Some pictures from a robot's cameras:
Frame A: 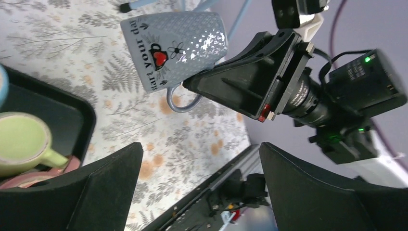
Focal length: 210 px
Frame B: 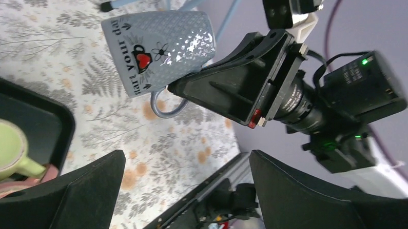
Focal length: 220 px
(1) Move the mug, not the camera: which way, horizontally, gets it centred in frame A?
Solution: right
